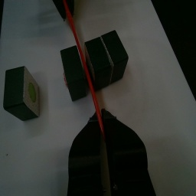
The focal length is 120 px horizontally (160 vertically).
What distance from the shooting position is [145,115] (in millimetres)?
137

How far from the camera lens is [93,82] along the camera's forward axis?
0.130 metres

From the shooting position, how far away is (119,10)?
17.7 centimetres

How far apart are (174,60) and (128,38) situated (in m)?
0.066

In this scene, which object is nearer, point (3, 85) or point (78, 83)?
point (78, 83)

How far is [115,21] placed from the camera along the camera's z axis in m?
0.172

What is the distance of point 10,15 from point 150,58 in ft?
0.667

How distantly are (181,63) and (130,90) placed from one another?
0.078 metres

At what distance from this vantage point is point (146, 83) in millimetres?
147

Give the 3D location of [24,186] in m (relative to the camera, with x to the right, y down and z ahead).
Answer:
(-0.073, 0.064, 0.116)

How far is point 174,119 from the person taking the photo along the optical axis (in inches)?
5.37

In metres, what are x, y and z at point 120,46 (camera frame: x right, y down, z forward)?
(0.023, -0.041, 0.122)

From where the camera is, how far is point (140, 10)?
0.585 ft

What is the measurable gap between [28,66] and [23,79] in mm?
46

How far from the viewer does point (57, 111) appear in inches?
5.37

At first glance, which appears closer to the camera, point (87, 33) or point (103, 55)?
point (103, 55)

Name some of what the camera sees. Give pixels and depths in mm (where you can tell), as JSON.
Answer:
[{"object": "thin red toy knife", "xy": [83, 58]}, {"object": "flat white cutting board", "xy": [46, 153], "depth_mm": 124}]

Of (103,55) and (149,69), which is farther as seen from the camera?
(149,69)
